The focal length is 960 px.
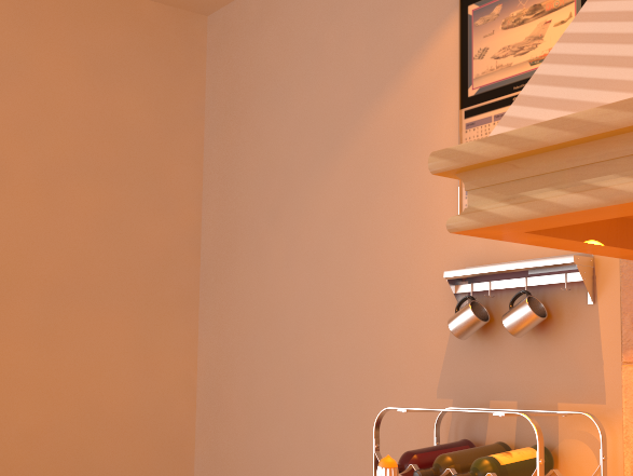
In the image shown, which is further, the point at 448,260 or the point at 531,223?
the point at 448,260

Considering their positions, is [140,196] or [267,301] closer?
[267,301]

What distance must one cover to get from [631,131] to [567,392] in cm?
101

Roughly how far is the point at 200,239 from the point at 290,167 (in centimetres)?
60

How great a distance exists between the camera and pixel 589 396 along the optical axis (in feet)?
6.82

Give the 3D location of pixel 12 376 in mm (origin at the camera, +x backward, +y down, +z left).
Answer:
(-3087, 447, 984)

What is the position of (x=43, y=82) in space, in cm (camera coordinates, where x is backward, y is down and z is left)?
(-327, -52, 92)

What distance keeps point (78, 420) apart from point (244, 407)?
56cm

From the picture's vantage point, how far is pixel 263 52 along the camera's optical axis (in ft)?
10.9

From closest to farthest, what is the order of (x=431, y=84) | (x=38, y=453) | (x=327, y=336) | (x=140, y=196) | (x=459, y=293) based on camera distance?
(x=459, y=293)
(x=431, y=84)
(x=327, y=336)
(x=38, y=453)
(x=140, y=196)

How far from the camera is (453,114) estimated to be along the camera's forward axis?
2530 millimetres

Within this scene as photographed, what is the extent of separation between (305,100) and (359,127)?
32 centimetres

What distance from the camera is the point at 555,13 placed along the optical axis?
7.47 feet

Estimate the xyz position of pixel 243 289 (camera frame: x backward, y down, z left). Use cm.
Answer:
(-329, 18, 25)

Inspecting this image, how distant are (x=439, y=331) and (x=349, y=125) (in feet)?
2.44

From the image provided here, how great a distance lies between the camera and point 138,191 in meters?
3.43

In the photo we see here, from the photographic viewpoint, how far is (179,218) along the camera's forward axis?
3.52 meters

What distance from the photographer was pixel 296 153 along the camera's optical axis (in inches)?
122

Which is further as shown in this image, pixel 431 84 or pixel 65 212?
pixel 65 212

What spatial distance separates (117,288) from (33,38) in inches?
35.0

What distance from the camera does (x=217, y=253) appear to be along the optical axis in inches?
136

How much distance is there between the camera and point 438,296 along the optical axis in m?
2.50

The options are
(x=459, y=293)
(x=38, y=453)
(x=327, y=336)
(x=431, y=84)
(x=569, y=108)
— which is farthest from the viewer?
(x=38, y=453)
